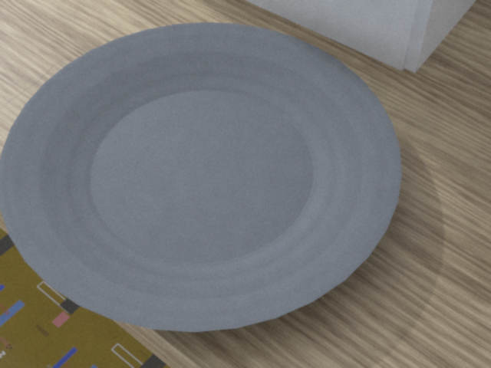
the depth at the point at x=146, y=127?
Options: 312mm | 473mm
473mm
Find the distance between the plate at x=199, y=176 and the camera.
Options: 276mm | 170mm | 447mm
447mm
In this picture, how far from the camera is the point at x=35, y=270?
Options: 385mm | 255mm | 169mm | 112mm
385mm
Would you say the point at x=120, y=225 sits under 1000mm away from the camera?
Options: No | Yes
Yes
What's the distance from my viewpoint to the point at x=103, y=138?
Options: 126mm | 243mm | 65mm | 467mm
467mm
